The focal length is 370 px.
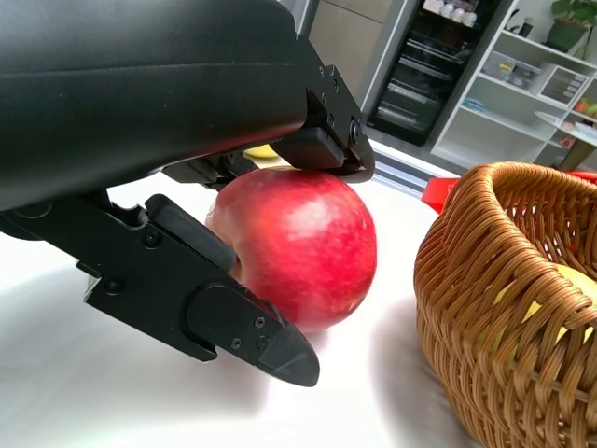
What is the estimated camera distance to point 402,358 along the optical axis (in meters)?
0.181

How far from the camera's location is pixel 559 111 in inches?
127.76

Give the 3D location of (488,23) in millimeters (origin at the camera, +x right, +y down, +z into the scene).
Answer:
(1489, -1615, 2951)

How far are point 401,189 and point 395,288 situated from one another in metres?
0.161

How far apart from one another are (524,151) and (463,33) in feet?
4.226

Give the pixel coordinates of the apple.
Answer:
(303, 243)

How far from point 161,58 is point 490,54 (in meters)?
3.782

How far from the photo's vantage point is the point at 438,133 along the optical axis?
3522mm

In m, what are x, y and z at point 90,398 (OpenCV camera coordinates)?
(-0.073, 0.059, 0.125)

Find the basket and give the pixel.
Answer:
[485,318]

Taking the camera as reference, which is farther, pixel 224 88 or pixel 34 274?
pixel 34 274

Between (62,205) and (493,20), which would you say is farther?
(493,20)

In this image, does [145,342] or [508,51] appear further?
[508,51]

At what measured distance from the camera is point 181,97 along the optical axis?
65 millimetres

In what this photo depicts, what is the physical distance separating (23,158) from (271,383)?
12.5 centimetres

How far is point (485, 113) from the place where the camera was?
3441mm

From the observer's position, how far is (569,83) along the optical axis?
313.2 centimetres

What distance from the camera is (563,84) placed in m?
3.145

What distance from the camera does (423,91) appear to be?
10.978 feet
